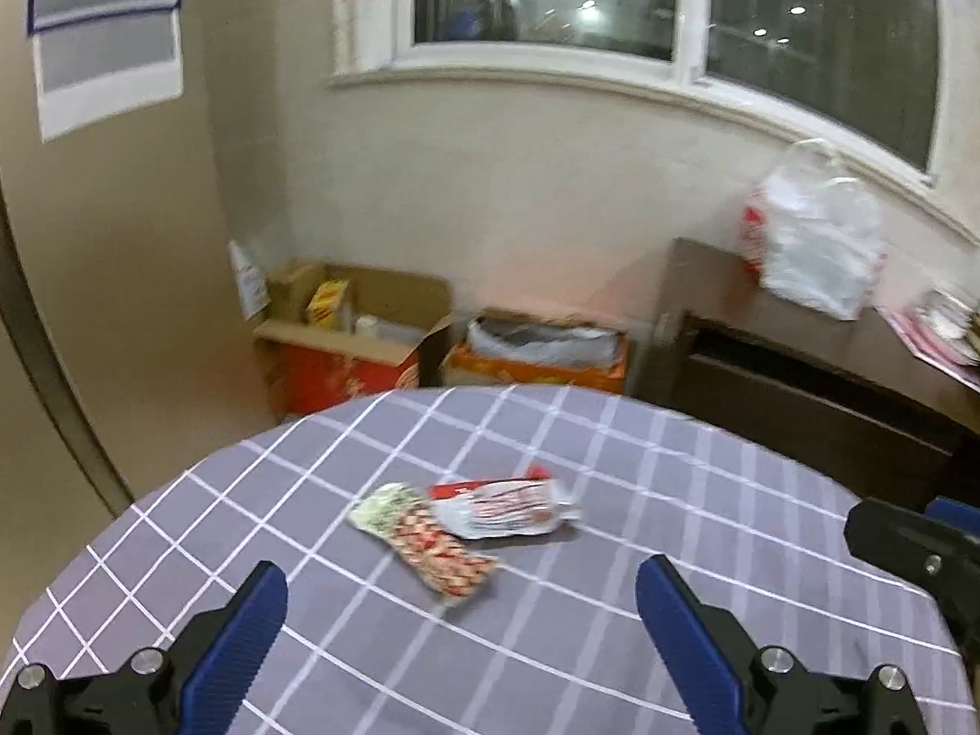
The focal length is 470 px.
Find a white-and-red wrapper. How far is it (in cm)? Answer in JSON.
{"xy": [505, 510], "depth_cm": 22.2}
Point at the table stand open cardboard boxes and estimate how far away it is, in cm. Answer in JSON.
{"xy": [343, 356], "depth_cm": 105.2}
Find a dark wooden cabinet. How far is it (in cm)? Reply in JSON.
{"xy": [795, 386], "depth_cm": 53.9}
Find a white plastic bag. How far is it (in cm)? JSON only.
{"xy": [818, 251], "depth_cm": 56.1}
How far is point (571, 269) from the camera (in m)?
0.996
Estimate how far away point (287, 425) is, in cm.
27.4
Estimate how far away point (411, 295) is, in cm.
119.2
